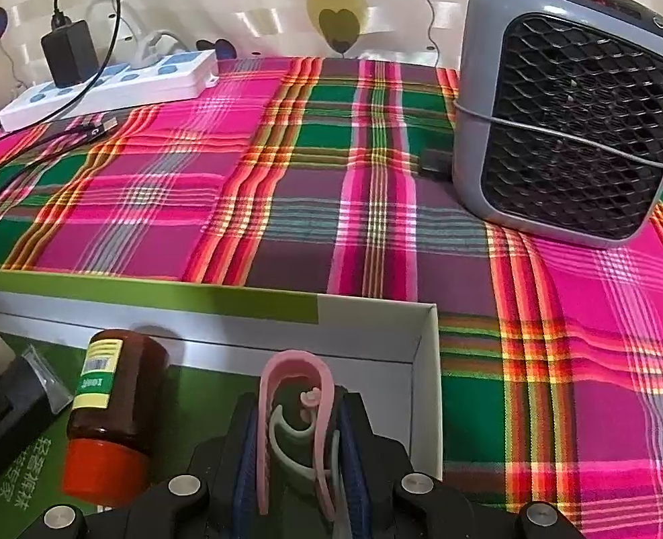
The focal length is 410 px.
The spot at (123,453) appears at a camera distance of 99 millimetres.
The camera is separated from the spot at (326,397) by 114 millimetres.
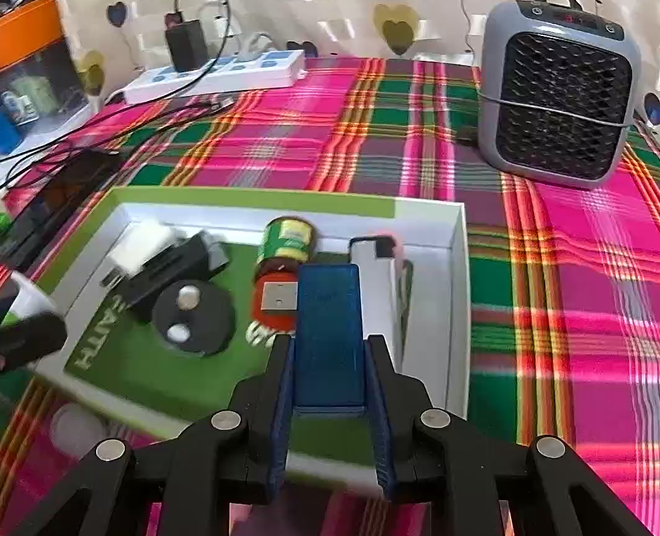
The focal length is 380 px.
The spot at (613,202) appears at a camera distance of 237 millimetres.
The camera is separated from the spot at (389,158) by 284 millimetres.
